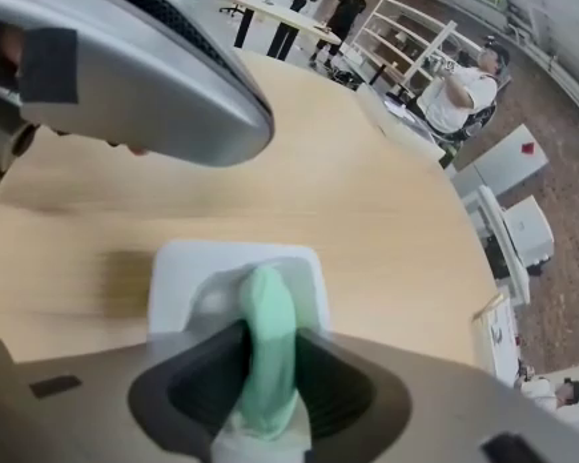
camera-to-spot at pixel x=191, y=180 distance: 0.16 metres.
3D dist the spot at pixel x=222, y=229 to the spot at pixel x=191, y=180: 0.05 metres.
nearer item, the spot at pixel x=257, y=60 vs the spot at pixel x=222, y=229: The spot at pixel x=222, y=229.
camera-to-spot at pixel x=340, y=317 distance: 0.17 metres.
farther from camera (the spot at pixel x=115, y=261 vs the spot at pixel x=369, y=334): The spot at pixel x=369, y=334.
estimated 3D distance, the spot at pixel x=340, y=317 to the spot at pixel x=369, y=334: 0.04 metres.
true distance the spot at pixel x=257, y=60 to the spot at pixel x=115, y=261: 0.43 metres.
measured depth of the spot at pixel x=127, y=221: 0.12 metres.
